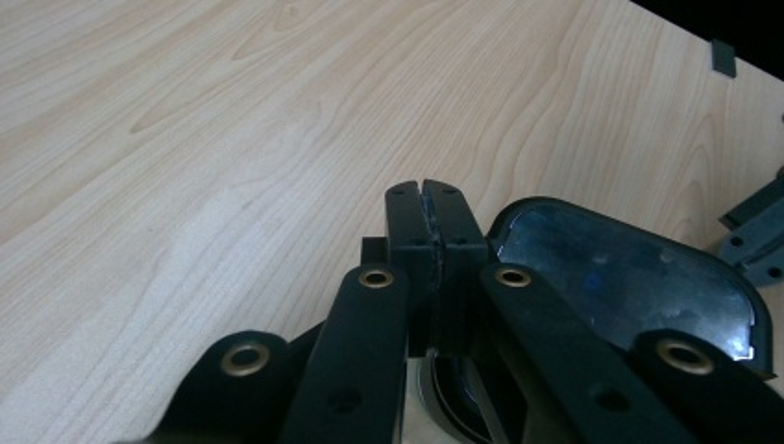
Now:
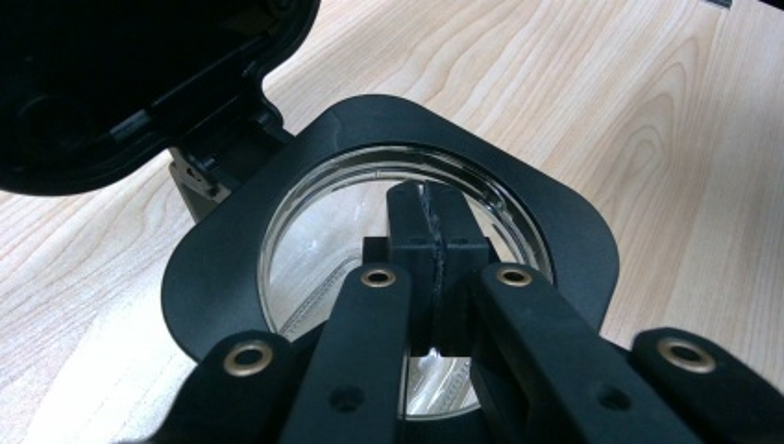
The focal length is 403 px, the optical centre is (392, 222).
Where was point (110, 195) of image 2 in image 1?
hidden
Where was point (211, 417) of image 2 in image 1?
on the gripper
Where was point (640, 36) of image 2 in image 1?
[667, 115]
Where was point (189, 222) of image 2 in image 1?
hidden
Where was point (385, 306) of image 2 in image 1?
on the gripper
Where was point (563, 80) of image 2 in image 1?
[610, 173]
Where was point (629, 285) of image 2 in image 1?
hidden
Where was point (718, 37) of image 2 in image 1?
[729, 113]
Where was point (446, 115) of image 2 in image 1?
hidden
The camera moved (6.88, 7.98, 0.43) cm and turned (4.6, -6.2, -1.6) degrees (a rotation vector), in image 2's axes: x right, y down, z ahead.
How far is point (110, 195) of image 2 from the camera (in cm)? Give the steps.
In image 1: hidden, so can't triangulate
Depth by eye ~ 17.0 cm
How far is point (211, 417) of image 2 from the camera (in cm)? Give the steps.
In image 1: it moves with the camera, so can't triangulate
Depth by eye ~ 4.7 cm
